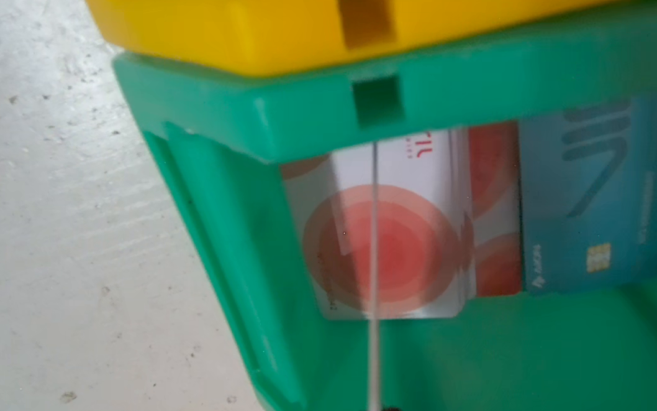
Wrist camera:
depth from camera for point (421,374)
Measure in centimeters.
About 14.4 cm

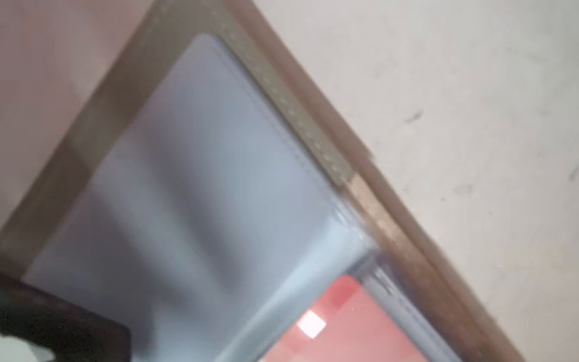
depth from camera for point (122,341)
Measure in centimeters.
About 12.2 cm

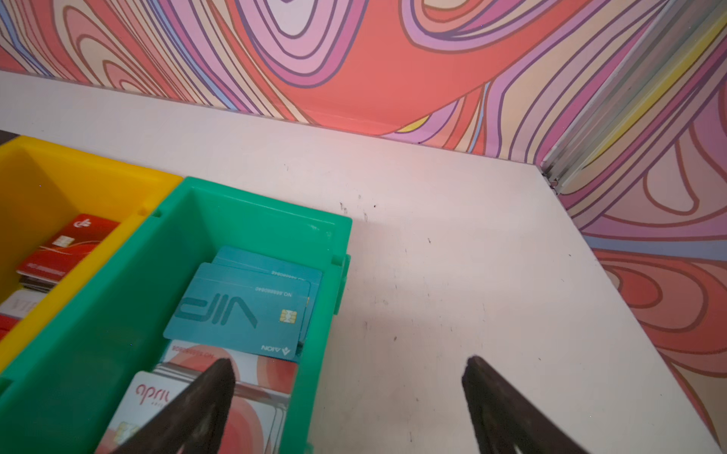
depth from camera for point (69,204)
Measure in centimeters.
About 21.0 cm

